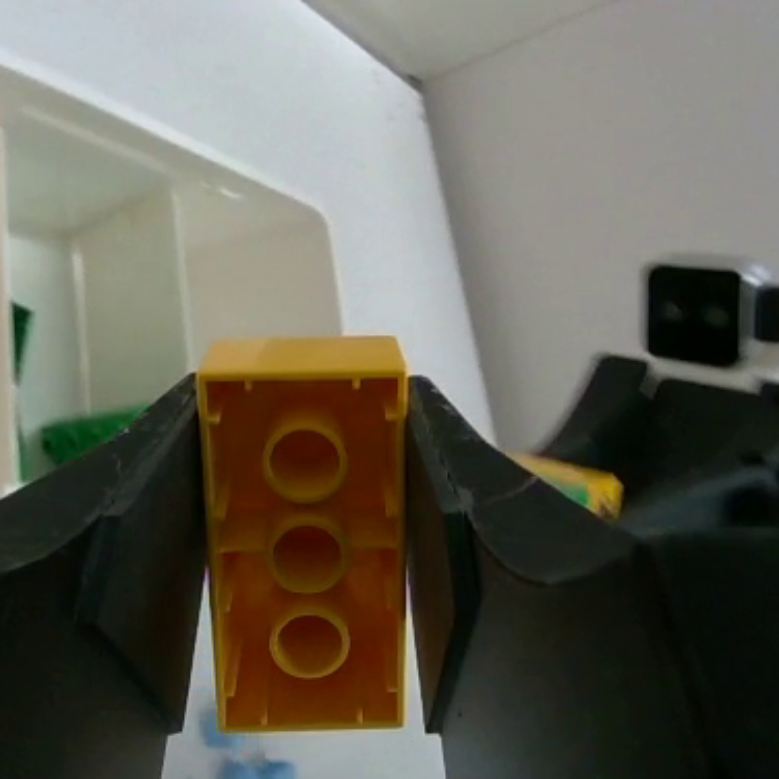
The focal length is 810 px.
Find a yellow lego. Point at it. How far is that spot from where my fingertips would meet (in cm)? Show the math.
Where the fingertips would meet: pixel (320, 394), depth ≈ 14.9 cm
Yellow lego: pixel (299, 413), depth ≈ 12.2 cm
Ahead = object depth - fingertip depth = 12.2 - 14.9 = -2.7 cm
Right of the fingertips ≈ -0.2 cm
Down from the fingertips ≈ 0.0 cm
Total distance = sqrt(ahead^2 + right^2 + down^2) = sqrt((-2.7)^2 + (-0.2)^2 + 0.0^2) = 2.7 cm
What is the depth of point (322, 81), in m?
0.675
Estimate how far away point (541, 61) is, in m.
0.864
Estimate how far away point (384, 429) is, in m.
0.124
